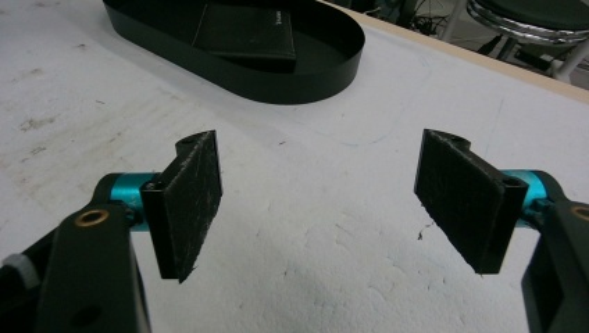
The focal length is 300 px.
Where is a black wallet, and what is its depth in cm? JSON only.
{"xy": [243, 32], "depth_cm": 30.0}
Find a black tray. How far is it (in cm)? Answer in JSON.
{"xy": [334, 31], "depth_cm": 33.1}
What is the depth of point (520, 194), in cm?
7.2
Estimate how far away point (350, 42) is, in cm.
31.3
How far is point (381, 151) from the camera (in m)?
0.226
